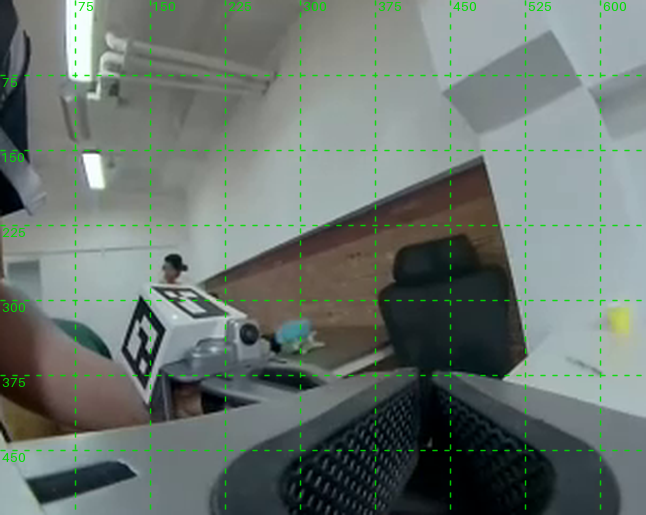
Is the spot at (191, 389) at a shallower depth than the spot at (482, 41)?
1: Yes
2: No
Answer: 1: Yes
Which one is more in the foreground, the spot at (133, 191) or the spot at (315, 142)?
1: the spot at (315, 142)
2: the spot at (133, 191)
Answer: 1: the spot at (315, 142)
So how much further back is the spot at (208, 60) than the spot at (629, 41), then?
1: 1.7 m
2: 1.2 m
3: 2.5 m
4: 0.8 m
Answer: 1: 1.7 m
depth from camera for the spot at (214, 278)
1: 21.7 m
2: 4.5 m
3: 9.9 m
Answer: 2: 4.5 m
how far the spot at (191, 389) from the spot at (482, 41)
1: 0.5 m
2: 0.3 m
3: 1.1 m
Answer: 3: 1.1 m
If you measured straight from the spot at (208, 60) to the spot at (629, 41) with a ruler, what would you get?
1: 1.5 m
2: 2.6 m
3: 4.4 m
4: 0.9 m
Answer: 2: 2.6 m
